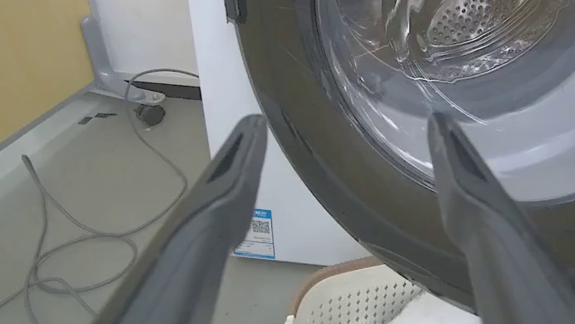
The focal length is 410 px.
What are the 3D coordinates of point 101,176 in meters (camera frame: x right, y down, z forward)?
(-0.399, 0.028, 0.962)

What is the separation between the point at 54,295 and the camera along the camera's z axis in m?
0.73

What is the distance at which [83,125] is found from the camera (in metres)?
1.14

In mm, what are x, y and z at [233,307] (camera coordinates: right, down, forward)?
(-80, 221, 681)

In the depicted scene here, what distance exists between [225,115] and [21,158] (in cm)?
70.7

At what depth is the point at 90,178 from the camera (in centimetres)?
96.1

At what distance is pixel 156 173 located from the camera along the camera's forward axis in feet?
3.13

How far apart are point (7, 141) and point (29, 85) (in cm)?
12.8

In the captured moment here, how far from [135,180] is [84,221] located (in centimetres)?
12.6

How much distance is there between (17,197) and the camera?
3.045 feet

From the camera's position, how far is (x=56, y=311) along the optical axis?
2.323 ft

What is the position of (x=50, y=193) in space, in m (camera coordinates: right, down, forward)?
(-0.485, 0.060, 0.932)

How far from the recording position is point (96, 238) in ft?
2.69

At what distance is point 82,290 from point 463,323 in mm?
587

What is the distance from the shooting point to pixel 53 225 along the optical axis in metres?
0.86

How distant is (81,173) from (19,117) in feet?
0.58

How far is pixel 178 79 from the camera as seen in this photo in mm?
1174

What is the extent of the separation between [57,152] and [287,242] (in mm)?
679
